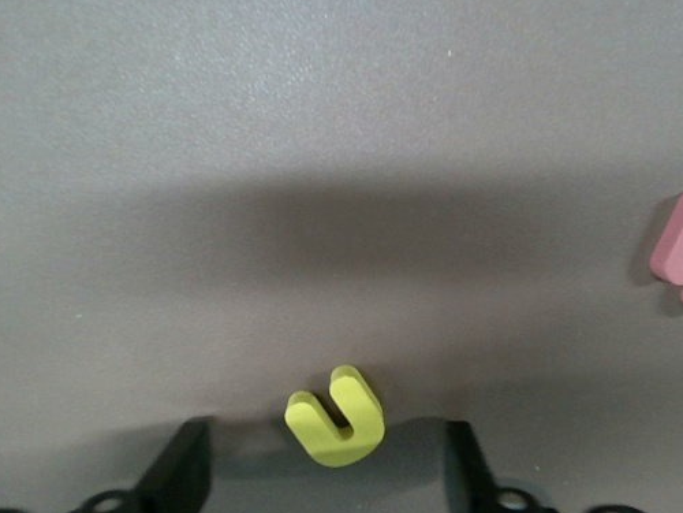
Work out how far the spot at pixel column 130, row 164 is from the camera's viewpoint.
About 13.8 centimeters
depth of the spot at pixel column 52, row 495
About 15.8 centimeters
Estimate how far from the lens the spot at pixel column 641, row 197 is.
About 14.2 centimeters
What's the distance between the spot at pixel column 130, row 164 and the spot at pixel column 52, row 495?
About 10.0 centimeters
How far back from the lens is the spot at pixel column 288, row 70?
About 13.3 centimeters
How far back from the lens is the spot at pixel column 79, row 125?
About 13.6 centimeters
